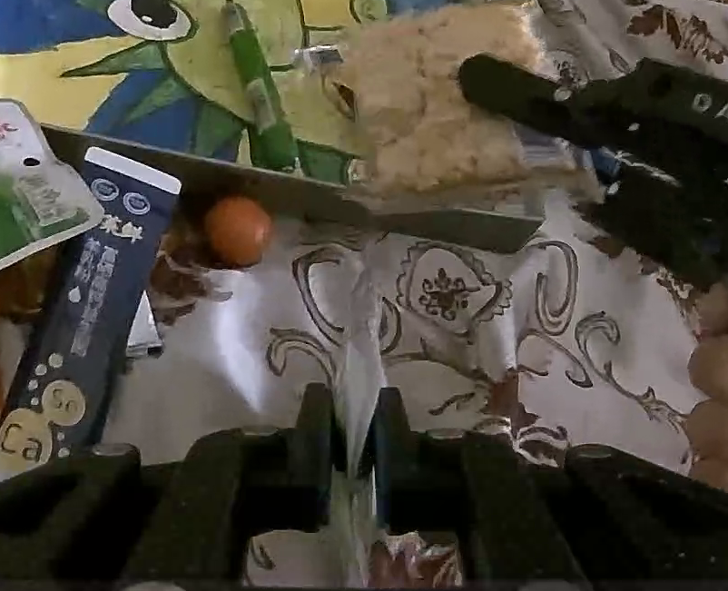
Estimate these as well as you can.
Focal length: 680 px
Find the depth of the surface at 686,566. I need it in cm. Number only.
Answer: 6.4
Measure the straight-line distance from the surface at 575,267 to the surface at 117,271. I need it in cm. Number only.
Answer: 27.5
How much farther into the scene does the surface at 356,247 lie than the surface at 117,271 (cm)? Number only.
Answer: 10.6
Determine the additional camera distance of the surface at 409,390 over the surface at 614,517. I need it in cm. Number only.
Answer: 24.0
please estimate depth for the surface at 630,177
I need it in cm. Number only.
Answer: 24.6
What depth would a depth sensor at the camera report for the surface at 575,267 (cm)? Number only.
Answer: 41.1
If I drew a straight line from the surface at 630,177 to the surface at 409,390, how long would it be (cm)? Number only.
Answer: 14.1
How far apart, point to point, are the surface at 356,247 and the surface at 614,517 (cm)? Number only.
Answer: 30.2
